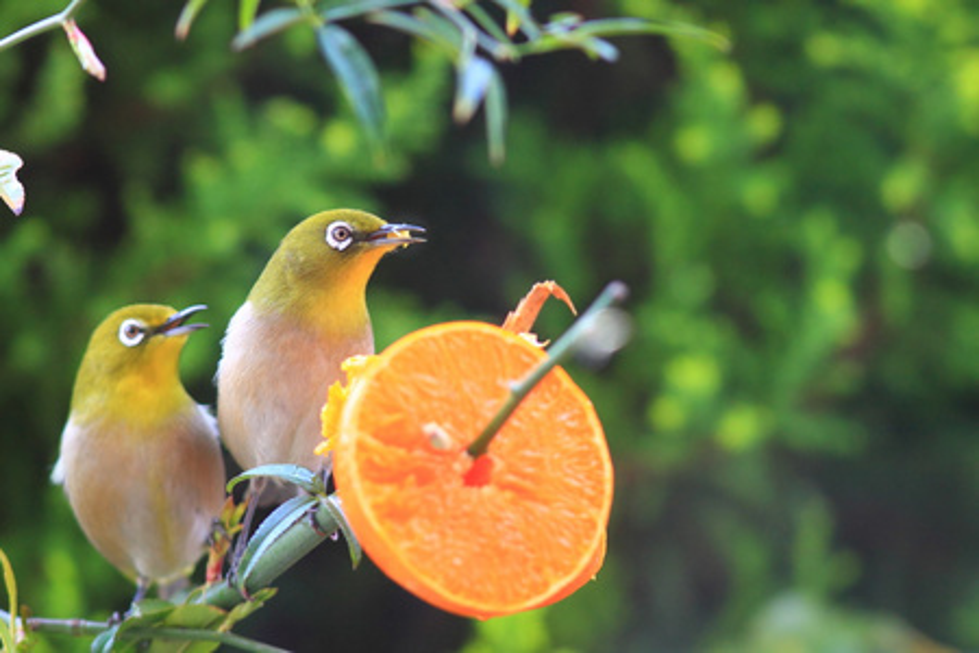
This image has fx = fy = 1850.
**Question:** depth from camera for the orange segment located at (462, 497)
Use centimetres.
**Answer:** 37.6 centimetres

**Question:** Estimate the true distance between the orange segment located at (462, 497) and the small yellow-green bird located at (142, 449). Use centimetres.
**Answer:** 18.2 centimetres

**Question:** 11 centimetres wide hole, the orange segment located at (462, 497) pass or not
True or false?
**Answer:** true

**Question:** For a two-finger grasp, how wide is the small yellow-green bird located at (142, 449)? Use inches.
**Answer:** 1.8 inches

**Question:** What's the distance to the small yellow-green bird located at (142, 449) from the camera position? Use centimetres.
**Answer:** 53.2 centimetres

